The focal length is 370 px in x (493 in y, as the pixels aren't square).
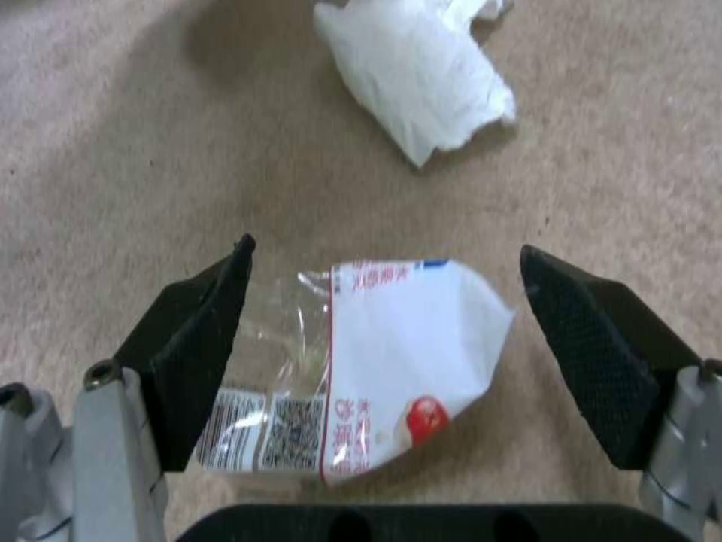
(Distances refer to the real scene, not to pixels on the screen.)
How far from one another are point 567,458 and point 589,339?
0.05 meters

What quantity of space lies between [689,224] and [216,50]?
327 mm

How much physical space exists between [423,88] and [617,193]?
10.5 cm

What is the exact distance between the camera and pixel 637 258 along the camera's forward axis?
157 mm

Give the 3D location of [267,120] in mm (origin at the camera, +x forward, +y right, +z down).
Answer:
(247, -63, -76)

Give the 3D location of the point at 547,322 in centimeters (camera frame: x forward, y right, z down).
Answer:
(11.4, 5.8, 1.2)

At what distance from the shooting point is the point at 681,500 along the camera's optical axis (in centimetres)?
7.3

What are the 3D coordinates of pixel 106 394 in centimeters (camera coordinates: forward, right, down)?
(7.1, -5.0, 1.8)

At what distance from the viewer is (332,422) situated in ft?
0.39

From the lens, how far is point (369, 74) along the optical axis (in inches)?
8.54

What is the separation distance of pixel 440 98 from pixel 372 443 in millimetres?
147

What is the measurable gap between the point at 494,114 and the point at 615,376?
0.446 feet

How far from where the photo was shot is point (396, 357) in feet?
0.39

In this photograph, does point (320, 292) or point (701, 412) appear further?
point (320, 292)

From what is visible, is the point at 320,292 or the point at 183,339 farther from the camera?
the point at 320,292

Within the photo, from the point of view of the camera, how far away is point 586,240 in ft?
0.54

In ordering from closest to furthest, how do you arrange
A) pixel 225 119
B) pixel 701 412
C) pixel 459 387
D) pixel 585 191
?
pixel 701 412
pixel 459 387
pixel 585 191
pixel 225 119

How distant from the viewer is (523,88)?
0.22m

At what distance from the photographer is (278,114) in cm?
24.8

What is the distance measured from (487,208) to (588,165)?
0.178 ft

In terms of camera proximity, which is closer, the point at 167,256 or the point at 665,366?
the point at 665,366

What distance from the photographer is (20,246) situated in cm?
23.4

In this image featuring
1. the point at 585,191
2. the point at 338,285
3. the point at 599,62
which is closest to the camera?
the point at 338,285
